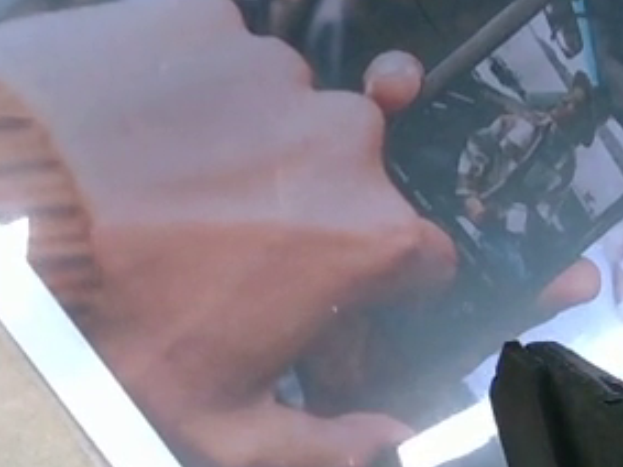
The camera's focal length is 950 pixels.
Operator: Compute the depth of the point at (417,432) in camera coordinates.
(a) 53.4 centimeters (b) 29.1 centimeters
Robot: b
Operator: What depth would a depth sensor at the camera report for the point at (335,364)?
(a) 28.5 centimeters (b) 15.8 centimeters
Robot: a
Operator: how far the point at (417,432) from the point at (106,384)
(a) 9.5 centimeters (b) 4.6 centimeters
Robot: a
Operator: Quick one: depth of the point at (245,402)?
(a) 13.8 centimeters (b) 19.7 centimeters (c) 28.3 centimeters
Robot: c
Operator: From where this photo was taken, how far away is the point at (106,384)?
(a) 56.1 centimeters (b) 27.8 centimeters (c) 6.8 centimeters (d) 13.8 centimeters
Robot: b
